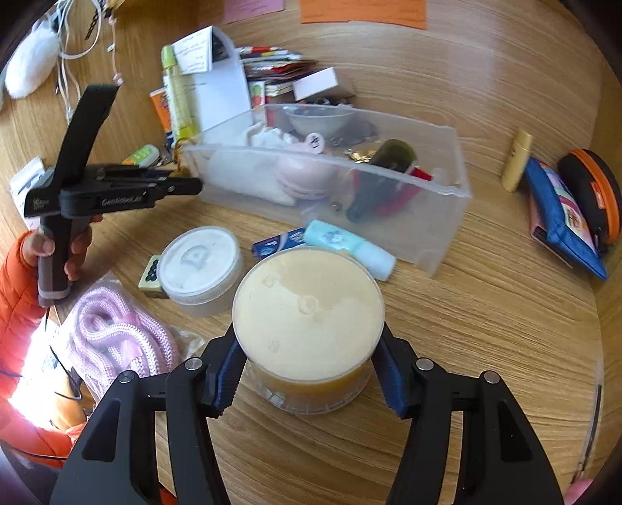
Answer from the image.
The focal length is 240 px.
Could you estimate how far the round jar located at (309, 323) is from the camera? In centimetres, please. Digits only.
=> 7.6
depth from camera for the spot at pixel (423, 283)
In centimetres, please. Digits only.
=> 16.6
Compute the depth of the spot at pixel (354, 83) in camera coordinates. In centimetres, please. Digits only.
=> 31.3
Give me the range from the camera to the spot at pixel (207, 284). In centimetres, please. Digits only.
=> 14.0
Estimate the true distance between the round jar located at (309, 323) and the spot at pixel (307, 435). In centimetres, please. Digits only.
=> 7.9
